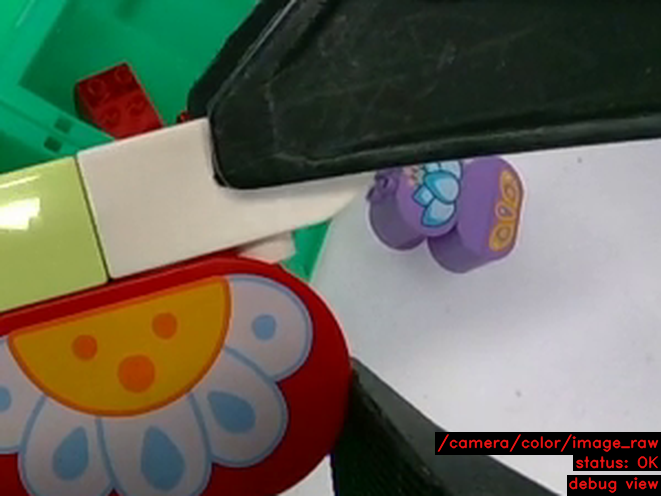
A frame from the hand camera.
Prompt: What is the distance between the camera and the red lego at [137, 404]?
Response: 122 mm

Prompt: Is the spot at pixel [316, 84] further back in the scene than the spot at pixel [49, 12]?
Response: nope

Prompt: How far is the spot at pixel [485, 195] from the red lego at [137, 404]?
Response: 401 mm

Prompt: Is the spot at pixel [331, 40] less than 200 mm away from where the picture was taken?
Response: yep

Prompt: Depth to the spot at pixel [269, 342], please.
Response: 127 mm

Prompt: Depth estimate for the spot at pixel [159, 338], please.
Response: 122 mm

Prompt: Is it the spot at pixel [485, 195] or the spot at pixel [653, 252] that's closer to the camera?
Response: the spot at pixel [485, 195]

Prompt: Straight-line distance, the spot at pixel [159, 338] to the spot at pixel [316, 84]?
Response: 42 mm

